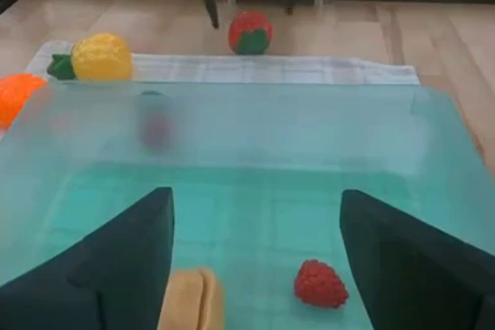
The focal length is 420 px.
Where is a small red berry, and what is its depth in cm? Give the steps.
Position in the image: (320, 285)
Endpoints: (295, 277), (347, 292)
Size in pixels = √((347 - 295)² + (292 - 277)²) = 54 px
Actual size ≈ 2.7 cm
Depth = focal length · actual size / size in pixels = 420 · 2.7 / 54 = 21.0 cm
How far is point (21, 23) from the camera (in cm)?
50.9
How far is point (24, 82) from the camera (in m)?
0.331
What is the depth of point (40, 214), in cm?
27.0
